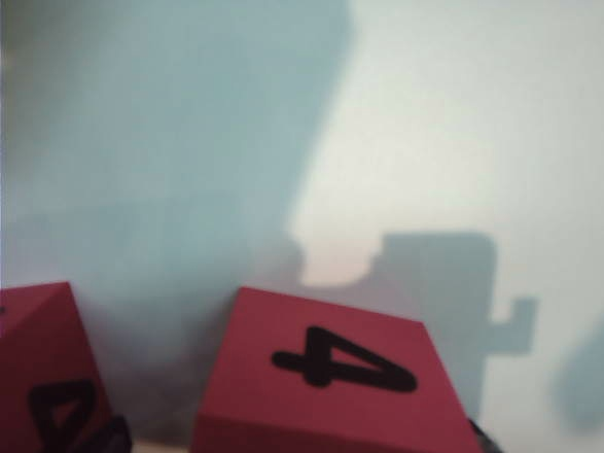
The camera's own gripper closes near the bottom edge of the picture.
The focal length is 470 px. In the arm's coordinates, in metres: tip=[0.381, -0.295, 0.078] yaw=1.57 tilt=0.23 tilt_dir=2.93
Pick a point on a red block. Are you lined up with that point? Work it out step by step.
Red block: pixel (330, 398)
Where the gripper would land: (292, 435)
Error right in the image ~ 0.008 m
Error up in the image ~ 0.010 m
Image right, in the arm's axes = (cos(yaw), sin(yaw)) = (cos(1.57), sin(1.57)) = (0.001, 1.000)
Image up, in the arm's axes = (-sin(yaw), cos(yaw)) = (-1.000, 0.001)
Move = error right * image right + error up * image up = 0.008 * (0.001, 1.000) + 0.010 * (-1.000, 0.001) = (-0.010, 0.008) m
New position = tip + move = (0.381, -0.295) + (-0.010, 0.008) = (0.371, -0.287) m
Length of the move = sqrt((-0.010)**2 + 0.008**2) = 0.013 m
Lined up (within 0.02 m)? 0.013 < 0.02, so yes
